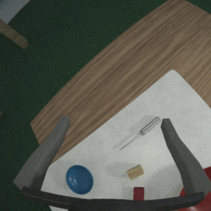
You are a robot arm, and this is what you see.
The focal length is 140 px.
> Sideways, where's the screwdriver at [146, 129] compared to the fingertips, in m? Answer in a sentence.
The sideways correction needed to align the end effector with the screwdriver at [146, 129] is 0.083 m to the right.
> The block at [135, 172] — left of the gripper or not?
Nope
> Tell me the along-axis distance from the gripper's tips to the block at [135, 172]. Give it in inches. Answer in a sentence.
Along the tool axis, the block at [135, 172] sits beyond the tool tip by 3.4 in.
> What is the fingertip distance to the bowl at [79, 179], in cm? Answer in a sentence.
The gap between the jaw tips and the bowl at [79, 179] is about 36.8 cm.
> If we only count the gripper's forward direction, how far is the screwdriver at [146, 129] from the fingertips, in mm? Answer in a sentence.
For the fingertips to be even with the screwdriver at [146, 129], the arm must advance 175 mm.
